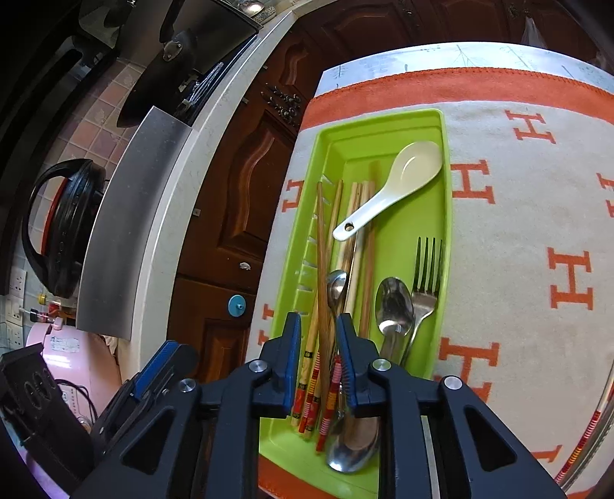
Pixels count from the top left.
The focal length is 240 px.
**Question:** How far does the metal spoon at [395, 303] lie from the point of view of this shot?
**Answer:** 15.7 cm

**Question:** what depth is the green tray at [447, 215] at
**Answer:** 12.2 cm

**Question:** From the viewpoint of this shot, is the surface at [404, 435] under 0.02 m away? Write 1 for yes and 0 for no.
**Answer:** 0

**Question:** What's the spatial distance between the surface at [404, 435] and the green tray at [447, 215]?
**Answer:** 11.8 cm

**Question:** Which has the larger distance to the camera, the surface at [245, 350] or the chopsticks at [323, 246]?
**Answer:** the surface at [245, 350]

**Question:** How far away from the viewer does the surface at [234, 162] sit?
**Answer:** 36.0 cm

